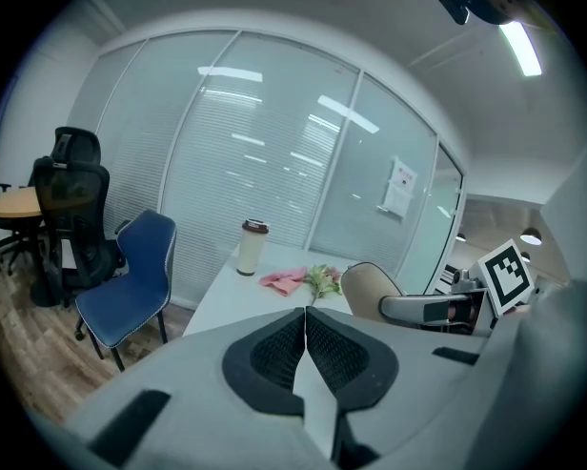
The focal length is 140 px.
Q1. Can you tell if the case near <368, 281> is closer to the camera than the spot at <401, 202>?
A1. yes

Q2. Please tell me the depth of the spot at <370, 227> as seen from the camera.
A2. 108.8 centimeters

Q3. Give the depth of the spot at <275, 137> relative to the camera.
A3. 81.5 centimeters

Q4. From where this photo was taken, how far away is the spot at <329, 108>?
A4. 81.2 centimeters

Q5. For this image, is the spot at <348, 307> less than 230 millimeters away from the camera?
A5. no

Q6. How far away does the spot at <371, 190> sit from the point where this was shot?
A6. 101.5 centimeters

